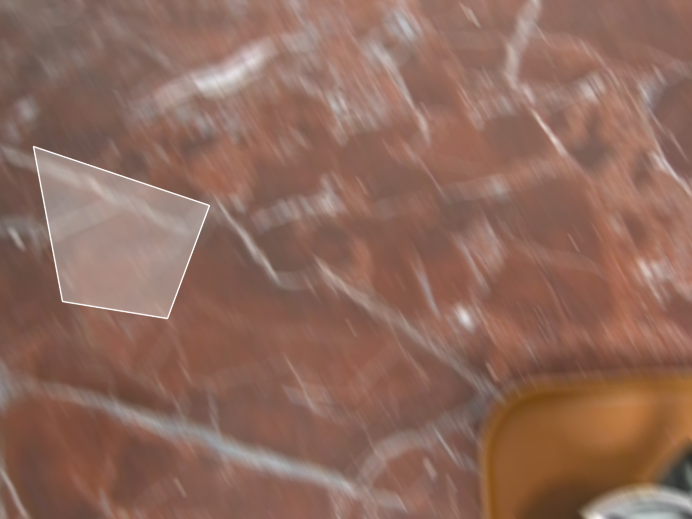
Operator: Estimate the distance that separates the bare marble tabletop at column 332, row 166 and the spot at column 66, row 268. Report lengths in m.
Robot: 0.171
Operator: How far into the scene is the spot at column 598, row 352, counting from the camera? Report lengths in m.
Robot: 0.263
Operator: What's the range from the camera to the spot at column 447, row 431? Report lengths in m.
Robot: 0.267
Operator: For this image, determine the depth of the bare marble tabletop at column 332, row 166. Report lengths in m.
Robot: 0.330
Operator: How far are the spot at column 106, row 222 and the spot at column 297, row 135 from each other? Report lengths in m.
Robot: 0.129
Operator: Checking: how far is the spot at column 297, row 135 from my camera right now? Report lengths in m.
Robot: 0.342
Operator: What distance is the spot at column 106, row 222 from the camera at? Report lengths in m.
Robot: 0.346
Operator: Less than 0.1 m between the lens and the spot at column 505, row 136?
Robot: no
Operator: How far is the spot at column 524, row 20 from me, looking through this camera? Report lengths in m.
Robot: 0.339
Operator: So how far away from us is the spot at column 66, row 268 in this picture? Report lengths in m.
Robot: 0.340
